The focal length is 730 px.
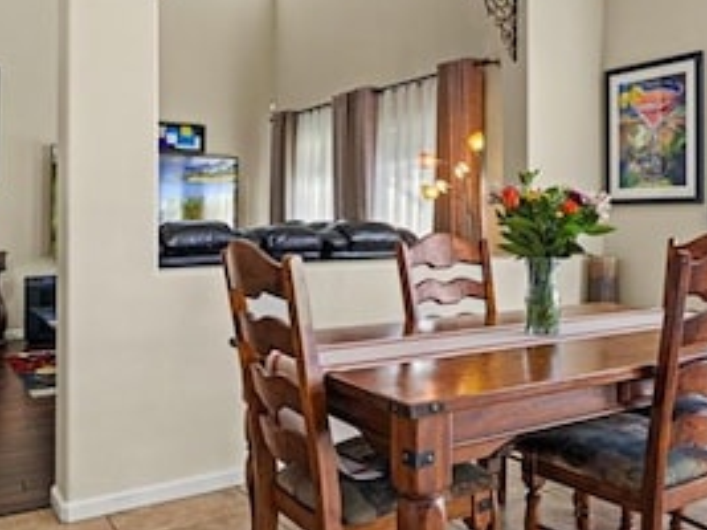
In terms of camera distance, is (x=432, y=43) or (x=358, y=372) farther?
(x=432, y=43)

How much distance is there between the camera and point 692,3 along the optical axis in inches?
144

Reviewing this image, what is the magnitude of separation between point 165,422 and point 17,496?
0.65 metres

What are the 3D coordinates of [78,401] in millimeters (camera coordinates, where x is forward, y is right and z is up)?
(2897, -999, -498)

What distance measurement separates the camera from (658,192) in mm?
3904

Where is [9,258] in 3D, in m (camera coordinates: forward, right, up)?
(7.03, -3.04, 0.08)

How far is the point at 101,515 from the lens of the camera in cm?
293

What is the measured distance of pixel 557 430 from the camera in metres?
2.19

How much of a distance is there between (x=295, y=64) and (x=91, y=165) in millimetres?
5479

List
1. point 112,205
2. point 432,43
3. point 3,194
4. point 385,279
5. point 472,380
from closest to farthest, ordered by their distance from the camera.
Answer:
point 472,380, point 112,205, point 385,279, point 432,43, point 3,194

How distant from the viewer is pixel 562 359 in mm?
1990

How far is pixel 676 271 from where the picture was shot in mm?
1720

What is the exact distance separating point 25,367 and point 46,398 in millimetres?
1087

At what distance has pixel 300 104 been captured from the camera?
312 inches

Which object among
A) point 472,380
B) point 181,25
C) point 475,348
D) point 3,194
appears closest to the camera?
point 472,380

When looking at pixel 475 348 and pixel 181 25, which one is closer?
pixel 475 348

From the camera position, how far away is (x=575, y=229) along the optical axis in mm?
2246

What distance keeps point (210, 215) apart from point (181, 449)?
5261 millimetres

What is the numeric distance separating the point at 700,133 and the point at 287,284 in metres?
2.95

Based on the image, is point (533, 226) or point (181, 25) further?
point (181, 25)

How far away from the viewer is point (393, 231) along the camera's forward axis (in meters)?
3.75

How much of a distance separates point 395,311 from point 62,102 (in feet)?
5.54

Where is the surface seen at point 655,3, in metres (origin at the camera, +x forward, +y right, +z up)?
(3.87, 1.69, 1.46)
